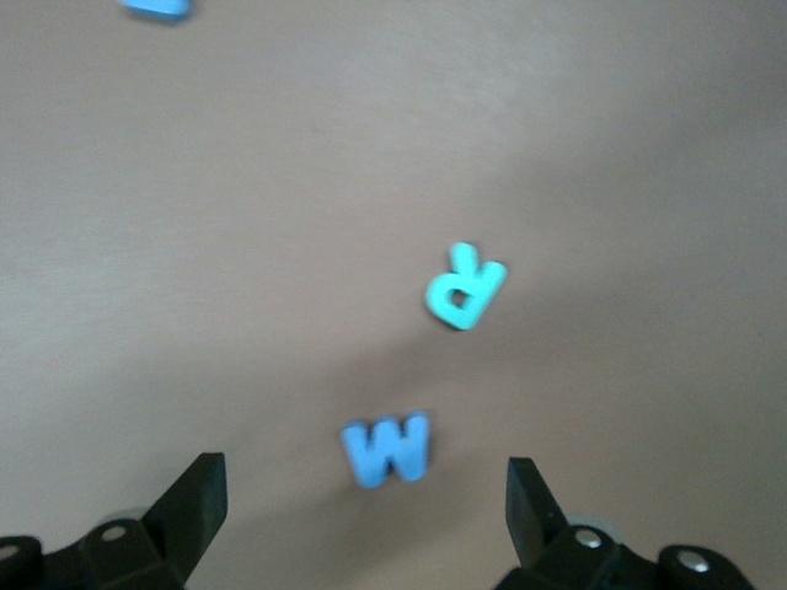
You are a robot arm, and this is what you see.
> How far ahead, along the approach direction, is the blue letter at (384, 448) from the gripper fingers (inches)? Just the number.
2.2
